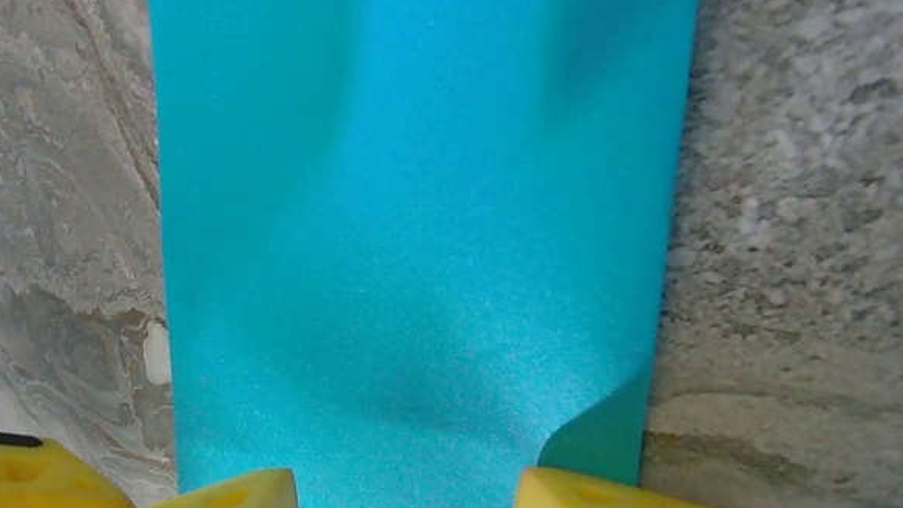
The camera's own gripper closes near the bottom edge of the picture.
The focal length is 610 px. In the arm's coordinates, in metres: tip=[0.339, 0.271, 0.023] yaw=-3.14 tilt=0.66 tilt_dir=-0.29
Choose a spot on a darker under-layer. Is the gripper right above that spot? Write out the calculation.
Darker under-layer: pixel (605, 431)
Where the gripper would land: (448, 467)
Error right in the image ~ 0.025 m
Error up in the image ~ 0.015 m
Image right, in the arm's axes = (cos(yaw), sin(yaw)) = (cos(-3.14), sin(-3.14)) = (-1.000, -0.002)
Image up, in the arm's axes = (-sin(yaw), cos(yaw)) = (0.002, -1.000)
Move = error right * image right + error up * image up = 0.025 * (-1.000, -0.002) + 0.015 * (0.002, -1.000) = (-0.025, -0.015) m
New position = tip + move = (0.339, 0.271) + (-0.025, -0.015) = (0.314, 0.256) m
Length of the move = sqrt((-0.025)**2 + (-0.015)**2) = 0.029 m
Lined up (within 0.02 m)? 0.029 >= 0.02, so no
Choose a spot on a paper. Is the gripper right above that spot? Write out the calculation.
Paper: pixel (409, 173)
Where the gripper would land: (448, 467)
Error right in the image ~ -0.006 m
Error up in the image ~ 0.048 m
Image right, in the arm's axes = (cos(yaw), sin(yaw)) = (cos(-3.14), sin(-3.14)) = (-1.000, -0.002)
Image up, in the arm's axes = (-sin(yaw), cos(yaw)) = (0.002, -1.000)
Move = error right * image right + error up * image up = -0.006 * (-1.000, -0.002) + 0.048 * (0.002, -1.000) = (0.006, -0.048) m
New position = tip + move = (0.339, 0.271) + (0.006, -0.048) = (0.345, 0.223) m
Length of the move = sqrt(0.006**2 + (-0.048)**2) = 0.048 m
Lined up (within 0.02 m)? 0.048 >= 0.02, so no
